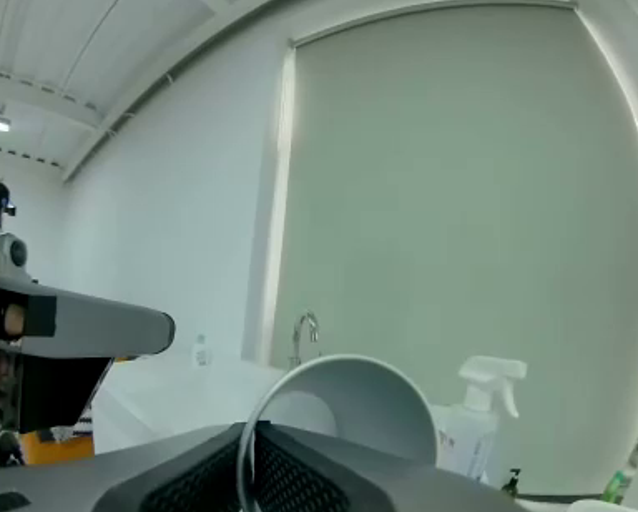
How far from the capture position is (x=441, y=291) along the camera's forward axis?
2.680 feet

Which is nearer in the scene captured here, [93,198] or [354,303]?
[354,303]

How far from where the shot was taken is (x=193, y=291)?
102.8 centimetres

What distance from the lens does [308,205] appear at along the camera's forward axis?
108.3 cm

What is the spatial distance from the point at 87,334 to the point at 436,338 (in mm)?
898

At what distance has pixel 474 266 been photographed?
0.794 meters

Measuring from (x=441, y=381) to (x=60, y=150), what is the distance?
14.934ft

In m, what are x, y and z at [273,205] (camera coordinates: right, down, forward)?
(-0.195, -0.227, 1.088)

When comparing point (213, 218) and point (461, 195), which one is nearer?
point (461, 195)

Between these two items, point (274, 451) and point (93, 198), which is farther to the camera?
point (93, 198)

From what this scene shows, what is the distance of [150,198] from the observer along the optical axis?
53.73 inches

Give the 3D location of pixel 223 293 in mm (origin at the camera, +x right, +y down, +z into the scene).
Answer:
(-388, 149, 953)

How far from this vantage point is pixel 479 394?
0.801ft

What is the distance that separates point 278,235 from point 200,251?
373 mm

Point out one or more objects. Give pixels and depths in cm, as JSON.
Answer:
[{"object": "cup", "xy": [351, 409], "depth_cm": 12.0}]

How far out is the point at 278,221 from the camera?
3.617ft

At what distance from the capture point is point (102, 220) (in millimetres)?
1692

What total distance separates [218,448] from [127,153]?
2479 millimetres
